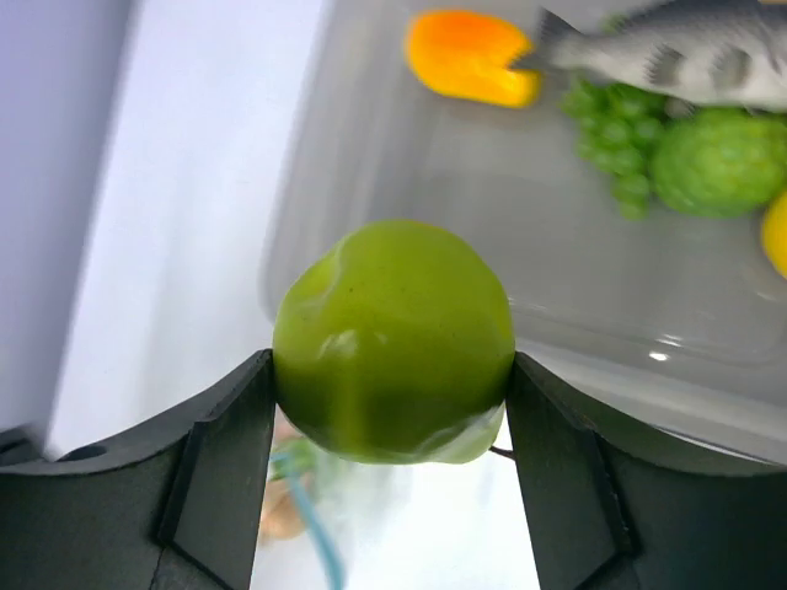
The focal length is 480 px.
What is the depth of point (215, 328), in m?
0.52
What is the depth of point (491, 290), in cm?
13.2
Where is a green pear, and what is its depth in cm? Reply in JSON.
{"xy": [395, 332], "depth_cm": 11.4}
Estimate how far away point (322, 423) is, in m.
0.12
